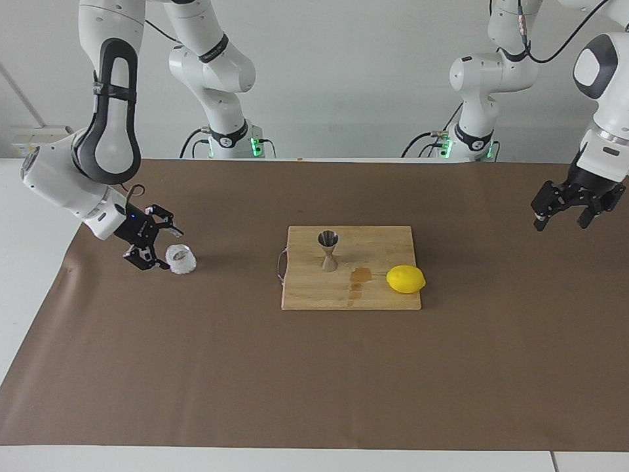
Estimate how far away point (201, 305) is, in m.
0.96
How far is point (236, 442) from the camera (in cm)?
78.8
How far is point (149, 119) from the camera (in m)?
1.86
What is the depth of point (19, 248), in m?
1.04
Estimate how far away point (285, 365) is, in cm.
87.8
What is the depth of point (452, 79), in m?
1.15
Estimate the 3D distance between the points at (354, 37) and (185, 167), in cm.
83.8
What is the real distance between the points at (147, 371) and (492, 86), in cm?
113.5
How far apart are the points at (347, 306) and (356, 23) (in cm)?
113.8
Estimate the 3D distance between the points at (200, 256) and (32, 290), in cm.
39.7
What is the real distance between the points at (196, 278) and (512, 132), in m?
1.64
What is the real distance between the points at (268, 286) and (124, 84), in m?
0.52
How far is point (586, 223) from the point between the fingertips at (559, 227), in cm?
4.6
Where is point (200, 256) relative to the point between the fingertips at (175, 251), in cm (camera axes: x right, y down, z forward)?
4.2, 1.6, 5.8
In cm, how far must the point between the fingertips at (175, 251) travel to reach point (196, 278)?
8.4
